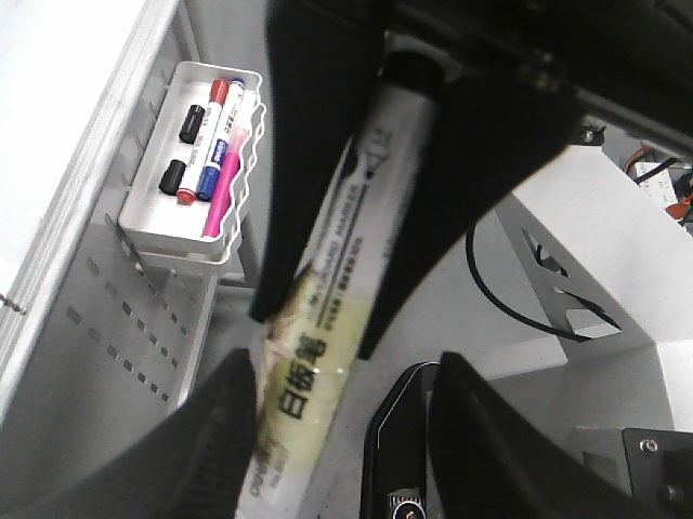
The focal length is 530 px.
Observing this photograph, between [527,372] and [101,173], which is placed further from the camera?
[527,372]

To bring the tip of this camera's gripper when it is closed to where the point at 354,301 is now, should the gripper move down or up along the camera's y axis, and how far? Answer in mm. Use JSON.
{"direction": "up", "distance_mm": 20}

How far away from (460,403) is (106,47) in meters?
0.313

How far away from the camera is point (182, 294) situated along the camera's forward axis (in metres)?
0.638

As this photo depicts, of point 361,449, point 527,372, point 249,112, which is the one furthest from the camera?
point 361,449

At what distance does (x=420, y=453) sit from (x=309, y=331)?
849 mm

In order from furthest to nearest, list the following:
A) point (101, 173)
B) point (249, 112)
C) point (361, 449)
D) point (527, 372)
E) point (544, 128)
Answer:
point (361, 449) > point (527, 372) > point (249, 112) > point (101, 173) > point (544, 128)

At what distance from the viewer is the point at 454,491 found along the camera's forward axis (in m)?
0.096

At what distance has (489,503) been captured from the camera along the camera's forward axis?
7.8cm

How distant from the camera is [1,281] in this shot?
243mm

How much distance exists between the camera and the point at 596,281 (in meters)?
0.447

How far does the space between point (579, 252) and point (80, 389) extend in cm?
40.8

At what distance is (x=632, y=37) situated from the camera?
92 millimetres

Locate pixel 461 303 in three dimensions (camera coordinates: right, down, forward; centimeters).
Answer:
(26.1, 14.9, 121.5)

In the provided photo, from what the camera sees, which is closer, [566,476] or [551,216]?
[566,476]

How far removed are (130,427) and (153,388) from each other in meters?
0.069

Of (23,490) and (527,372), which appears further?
(527,372)

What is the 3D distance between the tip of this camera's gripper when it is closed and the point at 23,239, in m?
0.209

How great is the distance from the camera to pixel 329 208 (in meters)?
0.113

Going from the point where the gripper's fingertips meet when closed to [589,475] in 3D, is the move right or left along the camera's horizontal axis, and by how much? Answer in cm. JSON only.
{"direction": "right", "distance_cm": 3.3}

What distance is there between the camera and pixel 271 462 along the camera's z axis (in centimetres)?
10.8

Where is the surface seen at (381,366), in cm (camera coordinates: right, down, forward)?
(7.3, 27.2, 113.3)

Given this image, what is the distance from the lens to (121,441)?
0.490 meters

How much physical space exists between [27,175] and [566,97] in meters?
0.257

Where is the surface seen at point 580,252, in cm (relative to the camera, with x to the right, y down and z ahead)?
(19.5, 1.2, 44.8)

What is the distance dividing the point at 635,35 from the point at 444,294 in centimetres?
115.8

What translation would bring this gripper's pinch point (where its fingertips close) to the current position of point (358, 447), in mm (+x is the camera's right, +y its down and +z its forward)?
(23, 376, 933)
